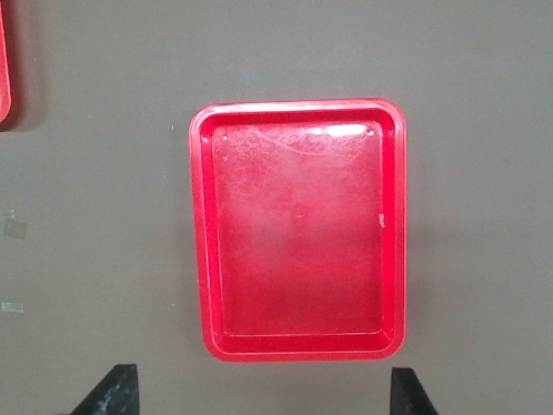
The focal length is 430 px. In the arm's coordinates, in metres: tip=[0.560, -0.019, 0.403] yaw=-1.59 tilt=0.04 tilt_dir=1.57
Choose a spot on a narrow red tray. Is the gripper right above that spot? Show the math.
Narrow red tray: at (300, 180)
Spot straight below the gripper: (298, 229)
Gap right in the picture ~ 0.004 m
Gap up in the picture ~ 0.065 m
Picture right, in the arm's axes = (cos(yaw), sin(yaw)) = (cos(-1.59), sin(-1.59)) = (-0.019, -1.000)
Picture up, in the arm's axes = (-sin(yaw), cos(yaw)) = (1.000, -0.019)
Move = gap right * picture right + gap up * picture up = 0.004 * (-0.019, -1.000) + 0.065 * (1.000, -0.019) = (0.065, -0.005) m
New position = tip + move = (0.560, -0.019) + (0.065, -0.005) = (0.625, -0.024) m
Distance to move = sqrt(0.065**2 + (-0.005)**2) = 0.065 m
Lined up (within 0.02 m)? 0.065 >= 0.02, so no
